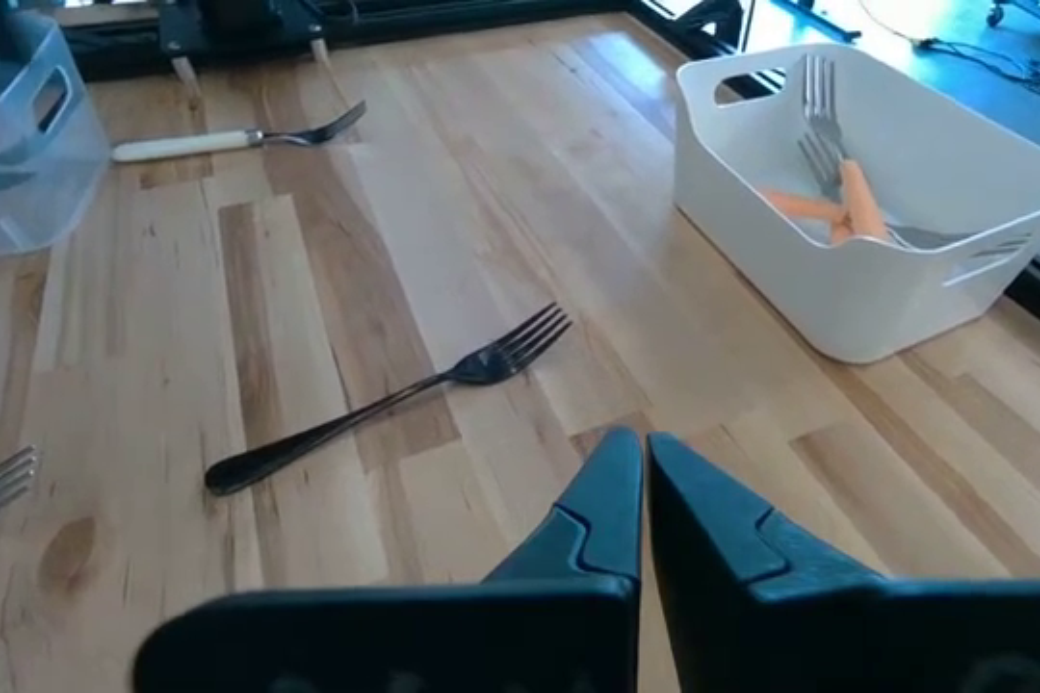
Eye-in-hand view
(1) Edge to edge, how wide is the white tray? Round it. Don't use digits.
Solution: twenty centimetres
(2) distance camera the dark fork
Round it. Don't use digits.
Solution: twenty-nine centimetres
